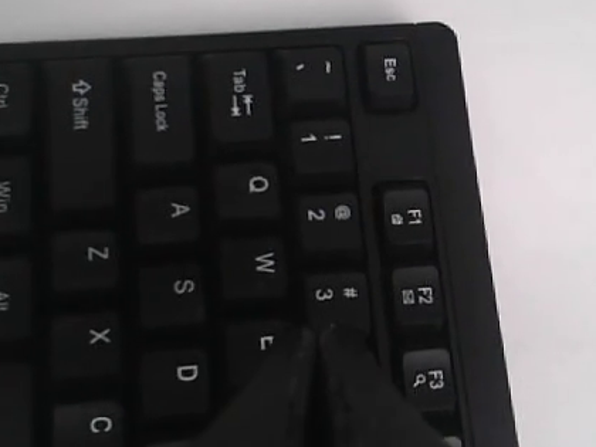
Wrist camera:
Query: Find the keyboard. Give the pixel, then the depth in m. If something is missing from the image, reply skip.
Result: 24,217, 0.162 m
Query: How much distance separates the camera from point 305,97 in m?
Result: 0.172
